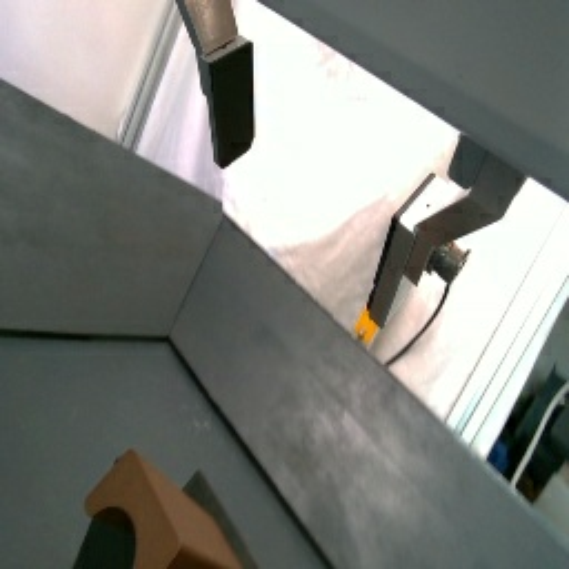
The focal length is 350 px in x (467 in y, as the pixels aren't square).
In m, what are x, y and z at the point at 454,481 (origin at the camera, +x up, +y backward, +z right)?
(-0.176, -0.417, 0.213)

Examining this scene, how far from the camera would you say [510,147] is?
0.067m

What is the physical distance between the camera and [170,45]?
97.1cm

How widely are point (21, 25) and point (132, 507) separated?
0.951m

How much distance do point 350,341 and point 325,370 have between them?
2.21 inches

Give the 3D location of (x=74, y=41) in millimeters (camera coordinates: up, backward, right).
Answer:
(460, -860, -508)

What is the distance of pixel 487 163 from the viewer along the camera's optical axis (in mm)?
85

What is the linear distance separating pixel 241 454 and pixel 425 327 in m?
0.322

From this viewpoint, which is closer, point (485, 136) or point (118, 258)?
point (485, 136)

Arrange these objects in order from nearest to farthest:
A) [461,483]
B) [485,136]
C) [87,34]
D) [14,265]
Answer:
1. [485,136]
2. [14,265]
3. [461,483]
4. [87,34]

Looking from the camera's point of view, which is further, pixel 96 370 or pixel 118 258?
pixel 118 258

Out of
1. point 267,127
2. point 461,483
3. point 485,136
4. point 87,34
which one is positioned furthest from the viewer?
point 87,34

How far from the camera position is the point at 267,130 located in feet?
2.444

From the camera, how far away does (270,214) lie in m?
0.704

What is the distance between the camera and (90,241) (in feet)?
1.430

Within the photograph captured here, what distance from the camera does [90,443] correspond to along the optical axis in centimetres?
32.0

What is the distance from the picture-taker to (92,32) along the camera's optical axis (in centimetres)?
88.5

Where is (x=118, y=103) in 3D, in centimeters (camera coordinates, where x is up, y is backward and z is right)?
(39.2, -98.2, -45.2)

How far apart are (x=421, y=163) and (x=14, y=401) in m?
0.588

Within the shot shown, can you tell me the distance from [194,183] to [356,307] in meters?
0.445

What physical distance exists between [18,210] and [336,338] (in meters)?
0.415

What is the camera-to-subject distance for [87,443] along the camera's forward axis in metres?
0.318

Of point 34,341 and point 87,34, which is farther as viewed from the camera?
point 87,34
